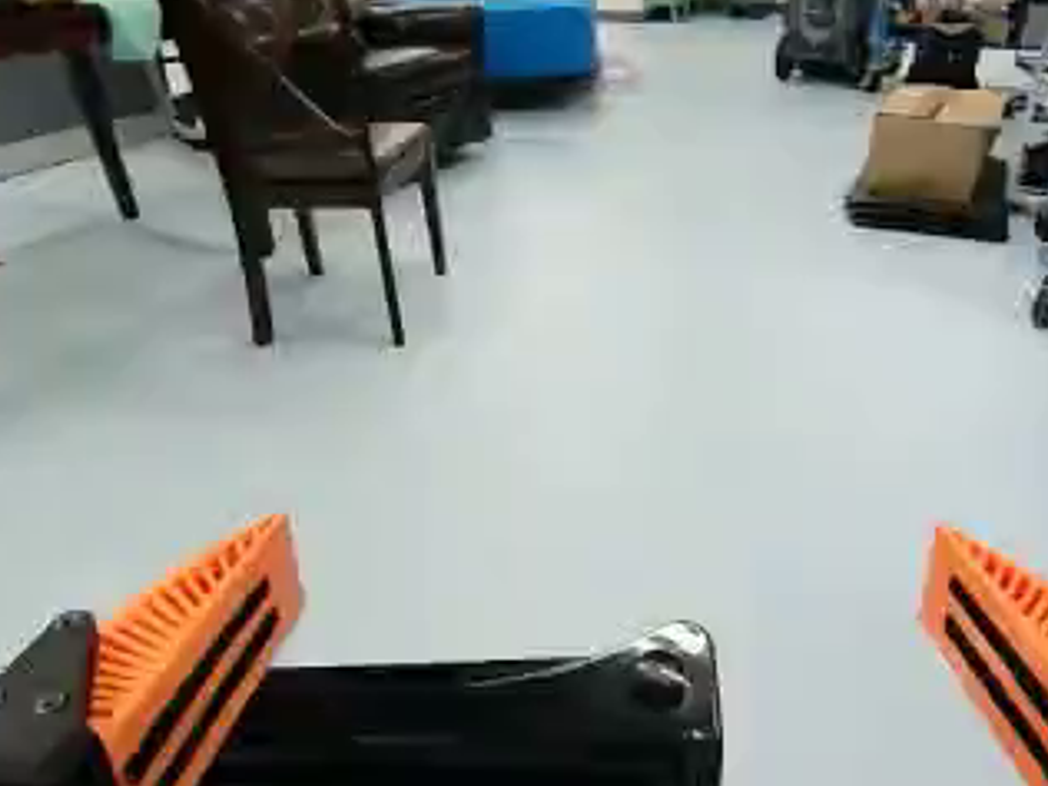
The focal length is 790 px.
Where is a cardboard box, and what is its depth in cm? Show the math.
Pixel: (933, 131)
Endpoints: (873, 136), (985, 151)
Span in pixels = sqrt((985 - 873)**2 + (151 - 136)**2) = 113 px
Real span ~ 37.2 cm
Distance from the camera = focal length * real span / span in pixels = 790 * 37.2 / 113 = 260.1 cm
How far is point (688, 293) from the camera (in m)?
2.243
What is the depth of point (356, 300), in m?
2.198
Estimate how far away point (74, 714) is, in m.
0.114
